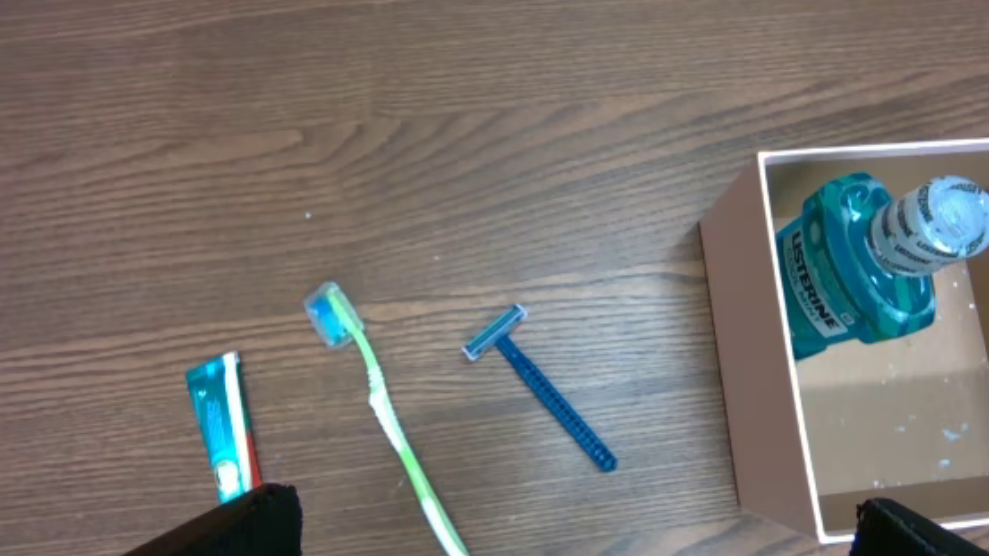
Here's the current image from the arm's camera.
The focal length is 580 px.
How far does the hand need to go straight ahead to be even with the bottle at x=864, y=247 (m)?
About 0.16 meters, forward only.

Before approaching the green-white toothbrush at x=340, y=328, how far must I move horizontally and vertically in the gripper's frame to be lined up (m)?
It's 0.14 meters to the left and 0.09 meters down.

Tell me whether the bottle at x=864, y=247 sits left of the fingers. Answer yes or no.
no

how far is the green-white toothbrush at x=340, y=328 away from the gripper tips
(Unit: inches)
Roughly 11 inches.

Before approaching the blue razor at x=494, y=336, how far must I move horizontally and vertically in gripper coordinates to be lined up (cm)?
In the gripper frame, pointing the fingers straight at the blue razor at x=494, y=336 calls for a shift of 5 centimeters to the left and 9 centimeters down.

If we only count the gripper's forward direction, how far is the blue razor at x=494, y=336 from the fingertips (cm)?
Something like 23 centimeters.

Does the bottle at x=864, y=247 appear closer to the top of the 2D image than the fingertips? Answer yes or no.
Yes.

